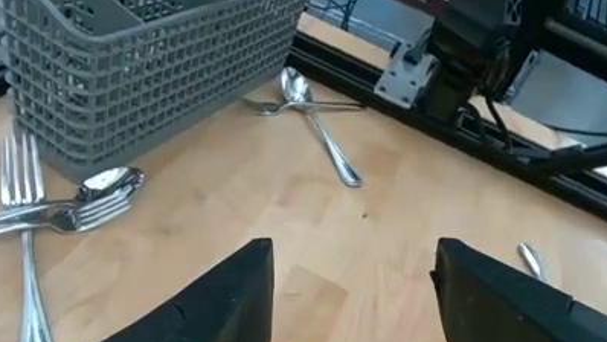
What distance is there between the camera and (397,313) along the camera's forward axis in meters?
0.389

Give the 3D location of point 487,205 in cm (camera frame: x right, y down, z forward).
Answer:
(20.2, 3.8, 54.0)

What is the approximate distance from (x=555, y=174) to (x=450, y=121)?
142mm

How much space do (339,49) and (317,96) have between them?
0.130 meters

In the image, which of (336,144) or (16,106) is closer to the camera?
(16,106)

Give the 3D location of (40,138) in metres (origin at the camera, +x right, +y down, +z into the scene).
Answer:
(-0.204, -0.025, 0.386)

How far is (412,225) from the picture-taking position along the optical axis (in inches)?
18.81

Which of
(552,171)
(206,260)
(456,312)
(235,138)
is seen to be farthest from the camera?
(552,171)

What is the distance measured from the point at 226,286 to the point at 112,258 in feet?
0.994

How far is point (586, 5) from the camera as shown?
100.2cm

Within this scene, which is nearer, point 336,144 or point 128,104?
point 128,104

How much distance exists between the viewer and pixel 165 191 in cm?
41.7

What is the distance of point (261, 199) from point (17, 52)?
0.217 m

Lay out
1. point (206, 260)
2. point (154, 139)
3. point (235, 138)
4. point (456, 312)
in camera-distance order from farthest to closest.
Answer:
point (235, 138) → point (154, 139) → point (206, 260) → point (456, 312)

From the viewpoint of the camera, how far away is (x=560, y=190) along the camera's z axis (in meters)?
0.591

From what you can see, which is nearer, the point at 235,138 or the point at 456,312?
the point at 456,312

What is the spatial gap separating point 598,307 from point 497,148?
0.213 meters

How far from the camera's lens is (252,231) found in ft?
1.348

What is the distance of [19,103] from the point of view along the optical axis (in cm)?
38.3

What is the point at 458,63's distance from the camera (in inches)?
22.23

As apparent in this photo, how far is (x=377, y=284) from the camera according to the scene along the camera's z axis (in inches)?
15.99

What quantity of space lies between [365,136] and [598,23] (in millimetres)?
662

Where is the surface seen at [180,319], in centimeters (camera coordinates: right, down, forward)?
(-1.7, 2.1, 6.8)
